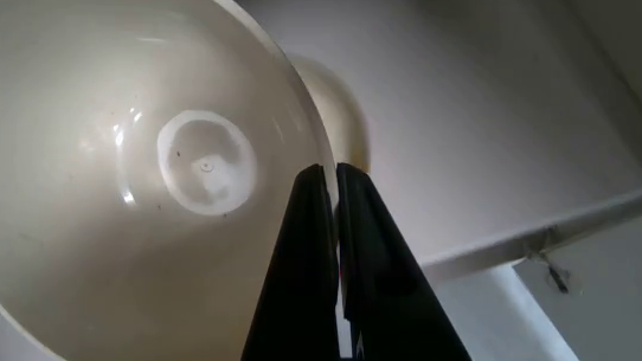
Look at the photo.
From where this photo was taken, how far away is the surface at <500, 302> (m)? 0.514
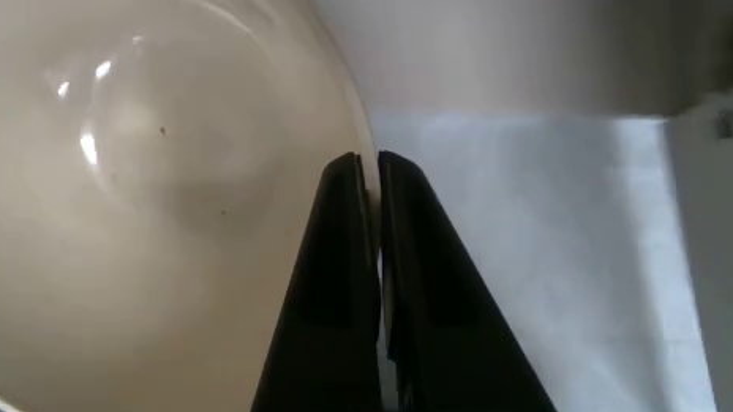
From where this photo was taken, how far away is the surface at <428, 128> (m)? 0.644
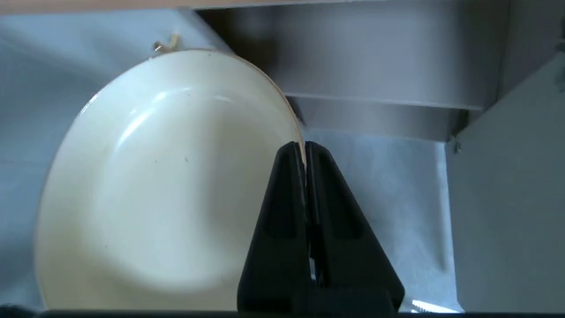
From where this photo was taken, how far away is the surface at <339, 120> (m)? 0.797
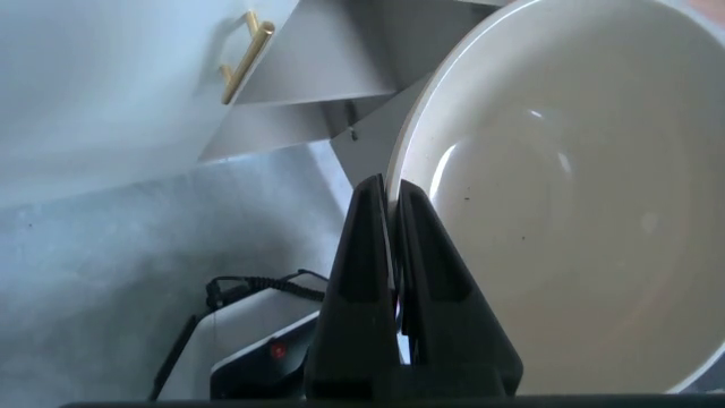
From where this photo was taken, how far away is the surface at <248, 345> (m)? 0.659
